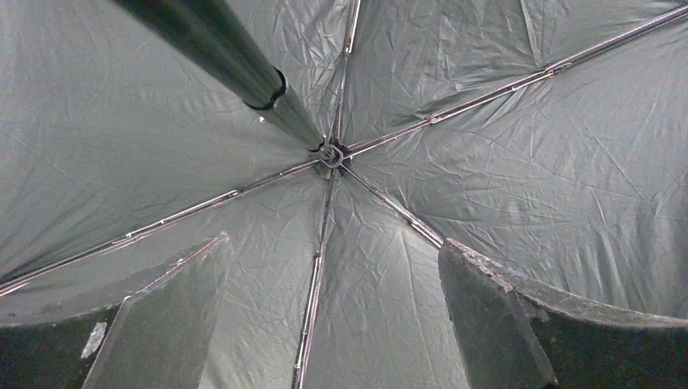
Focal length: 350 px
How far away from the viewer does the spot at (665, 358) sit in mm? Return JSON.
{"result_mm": 49}

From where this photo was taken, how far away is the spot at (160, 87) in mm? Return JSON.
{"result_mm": 412}

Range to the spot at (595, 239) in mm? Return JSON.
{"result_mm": 354}

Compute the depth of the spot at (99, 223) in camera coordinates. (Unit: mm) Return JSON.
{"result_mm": 367}

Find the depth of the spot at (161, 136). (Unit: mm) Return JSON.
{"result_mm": 404}

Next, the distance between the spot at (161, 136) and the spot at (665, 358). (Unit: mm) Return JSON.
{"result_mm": 444}

